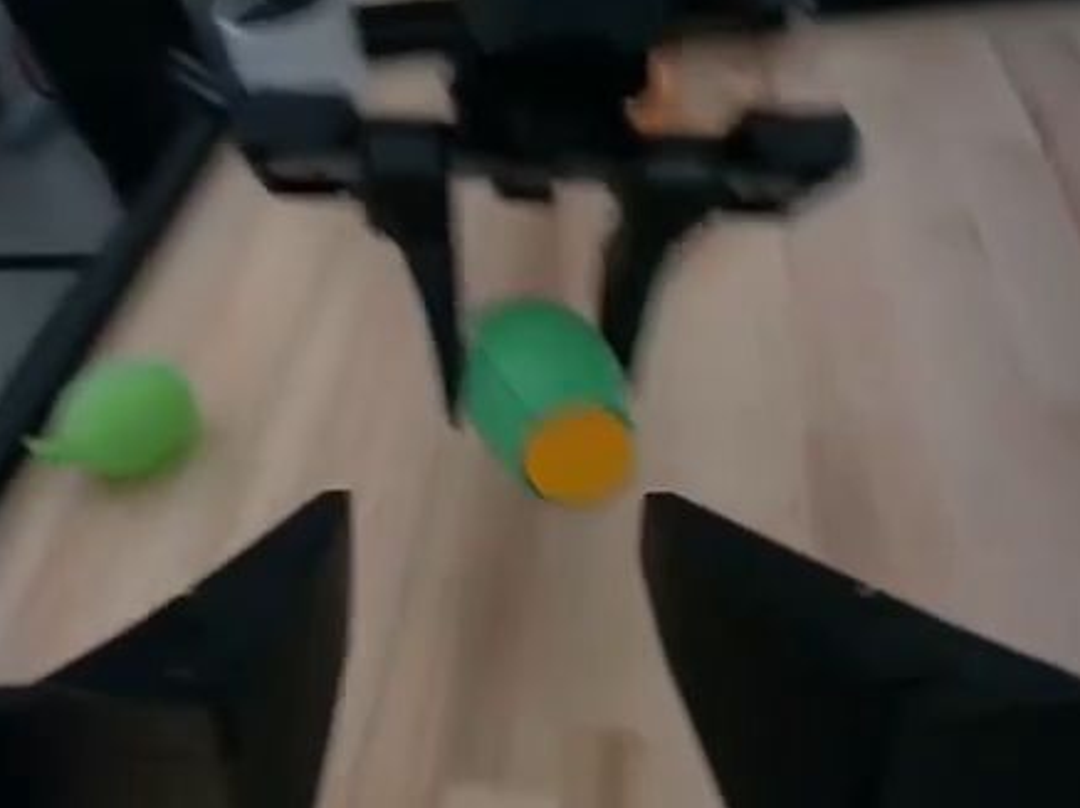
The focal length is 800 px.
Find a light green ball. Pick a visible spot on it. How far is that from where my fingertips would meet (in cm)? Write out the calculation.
Where the fingertips would meet: at (504, 538), depth ≈ 11.0 cm
Light green ball: at (124, 418), depth ≈ 38.3 cm
Ahead = object depth − fingertip depth = 38.3 − 11.0 = 27.3 cm
Right of the fingertips ≈ -15.6 cm
Down from the fingertips ≈ -0.9 cm
Distance = √(ahead² + right² + down²) = √(27.3² + (-15.6)² + (-0.9)²) = 31.5 cm
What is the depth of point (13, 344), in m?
1.905
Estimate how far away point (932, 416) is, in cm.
33.9
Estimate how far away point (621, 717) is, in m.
0.284
